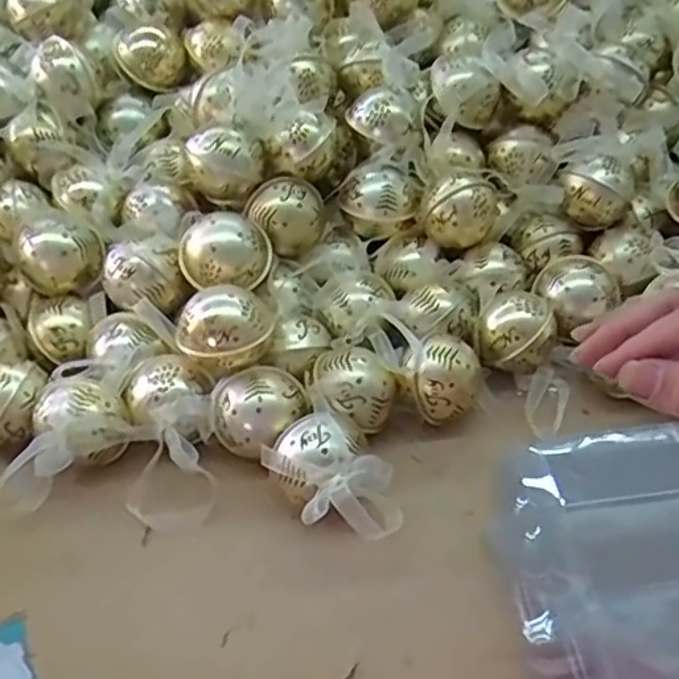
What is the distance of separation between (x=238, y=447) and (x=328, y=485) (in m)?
0.084

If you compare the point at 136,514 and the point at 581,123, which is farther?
the point at 581,123

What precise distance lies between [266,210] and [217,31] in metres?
0.184

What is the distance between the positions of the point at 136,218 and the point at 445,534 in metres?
0.313

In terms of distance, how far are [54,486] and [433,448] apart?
0.796 feet

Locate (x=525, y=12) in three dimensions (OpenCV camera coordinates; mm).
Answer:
(151, -266, 606)

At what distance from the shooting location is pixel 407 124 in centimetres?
54.9

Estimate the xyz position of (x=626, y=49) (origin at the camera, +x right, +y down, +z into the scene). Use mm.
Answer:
(216, -218, 555)

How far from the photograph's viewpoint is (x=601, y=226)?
1.805 ft

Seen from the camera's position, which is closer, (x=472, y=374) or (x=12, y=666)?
(x=12, y=666)

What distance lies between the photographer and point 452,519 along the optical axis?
43.5 centimetres

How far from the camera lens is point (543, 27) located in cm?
57.4

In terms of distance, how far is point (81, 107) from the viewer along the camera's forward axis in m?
0.595

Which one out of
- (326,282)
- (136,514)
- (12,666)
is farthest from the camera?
(326,282)

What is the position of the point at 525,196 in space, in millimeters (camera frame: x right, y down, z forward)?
(140, -108, 557)

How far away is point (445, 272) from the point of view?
53.9 centimetres

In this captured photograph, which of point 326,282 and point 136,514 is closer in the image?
point 136,514

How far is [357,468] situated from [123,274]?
0.697 feet

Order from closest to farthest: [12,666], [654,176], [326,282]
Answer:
[12,666]
[326,282]
[654,176]

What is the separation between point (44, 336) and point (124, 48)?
0.250 m

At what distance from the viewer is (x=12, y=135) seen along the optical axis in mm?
583

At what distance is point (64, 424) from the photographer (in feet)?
1.472

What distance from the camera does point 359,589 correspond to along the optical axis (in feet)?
1.315
